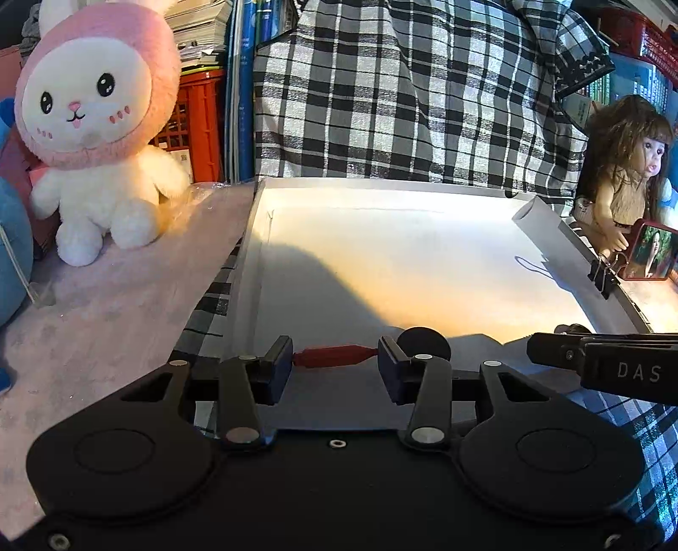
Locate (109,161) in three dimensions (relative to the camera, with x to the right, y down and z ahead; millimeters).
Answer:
(-198, -91, 212)

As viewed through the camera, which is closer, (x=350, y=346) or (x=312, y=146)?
(x=350, y=346)

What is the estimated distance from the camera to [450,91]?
281 millimetres

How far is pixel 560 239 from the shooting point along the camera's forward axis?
10.38 inches

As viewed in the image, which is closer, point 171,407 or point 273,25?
point 171,407

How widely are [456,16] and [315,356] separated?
1.203 feet

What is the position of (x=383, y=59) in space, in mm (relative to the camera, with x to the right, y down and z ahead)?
(45, -201, 258)

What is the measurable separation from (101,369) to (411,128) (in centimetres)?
32.3

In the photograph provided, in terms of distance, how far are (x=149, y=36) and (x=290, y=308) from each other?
0.24 m

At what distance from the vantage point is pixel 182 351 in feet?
0.55

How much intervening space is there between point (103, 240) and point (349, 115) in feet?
0.90

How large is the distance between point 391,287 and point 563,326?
0.14 metres

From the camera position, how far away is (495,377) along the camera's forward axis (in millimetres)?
80

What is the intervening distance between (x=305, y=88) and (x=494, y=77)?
0.21 meters

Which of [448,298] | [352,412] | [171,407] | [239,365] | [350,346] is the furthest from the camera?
[448,298]

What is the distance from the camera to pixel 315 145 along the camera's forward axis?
0.28 metres

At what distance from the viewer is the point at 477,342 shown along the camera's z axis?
18.9cm

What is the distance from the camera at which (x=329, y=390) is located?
0.522 ft

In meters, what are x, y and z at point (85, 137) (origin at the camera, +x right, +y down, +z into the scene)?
(-0.199, -0.101, 0.176)

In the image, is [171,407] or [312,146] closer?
[171,407]

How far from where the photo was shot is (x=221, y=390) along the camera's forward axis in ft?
0.25

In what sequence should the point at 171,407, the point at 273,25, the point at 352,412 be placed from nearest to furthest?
the point at 171,407 < the point at 352,412 < the point at 273,25

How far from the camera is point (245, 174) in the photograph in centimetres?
35.2
